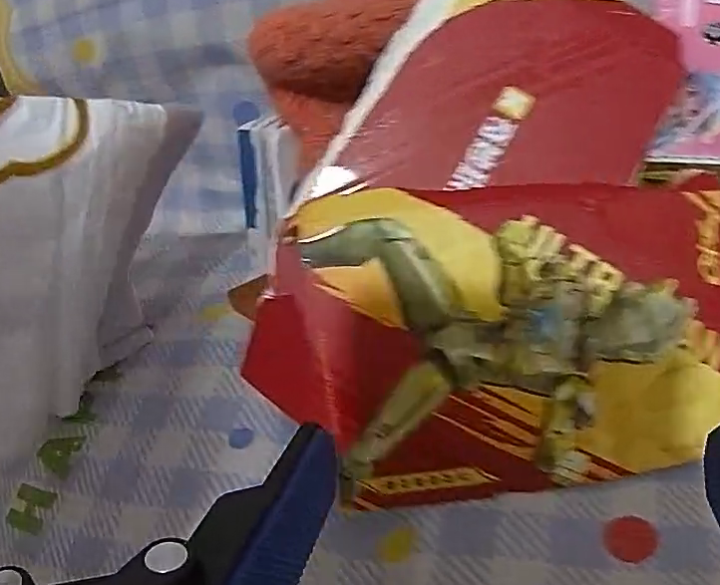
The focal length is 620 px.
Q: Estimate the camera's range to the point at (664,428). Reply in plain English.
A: Depth: 15.6 cm.
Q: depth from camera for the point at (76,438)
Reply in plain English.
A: About 21.5 cm from the camera.
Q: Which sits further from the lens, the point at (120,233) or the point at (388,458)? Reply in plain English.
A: Probably the point at (120,233).
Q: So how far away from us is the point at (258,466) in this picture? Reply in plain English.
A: The camera is 18.3 cm from the point at (258,466).
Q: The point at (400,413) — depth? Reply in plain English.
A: Looks like 15.8 cm.
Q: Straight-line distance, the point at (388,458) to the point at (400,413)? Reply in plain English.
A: Around 1.4 cm, point to point.
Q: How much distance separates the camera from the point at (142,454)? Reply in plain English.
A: The depth is 20.0 cm.
